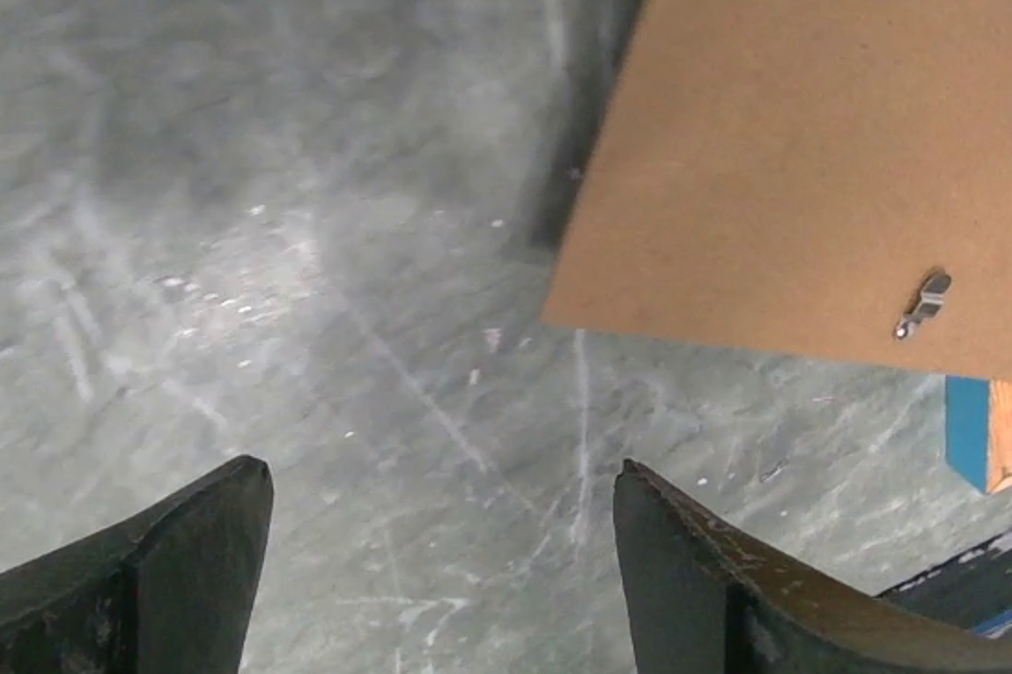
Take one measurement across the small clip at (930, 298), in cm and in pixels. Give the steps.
True size ≈ 2.1 cm
Endpoints: (905, 339), (945, 274)
Size in pixels = sqrt((945 - 905)^2 + (339 - 274)^2) = 76 px
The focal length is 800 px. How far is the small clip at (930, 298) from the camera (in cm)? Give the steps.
Distance from the camera = focal length * true size / size in pixels = 800 * 2.1 / 76 = 22.1 cm
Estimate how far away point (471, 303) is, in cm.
21.3
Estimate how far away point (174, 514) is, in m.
0.11
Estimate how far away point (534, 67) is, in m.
0.18
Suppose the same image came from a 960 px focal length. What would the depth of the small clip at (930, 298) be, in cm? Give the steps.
Distance from the camera = focal length * true size / size in pixels = 960 * 2.1 / 76 = 26.5 cm
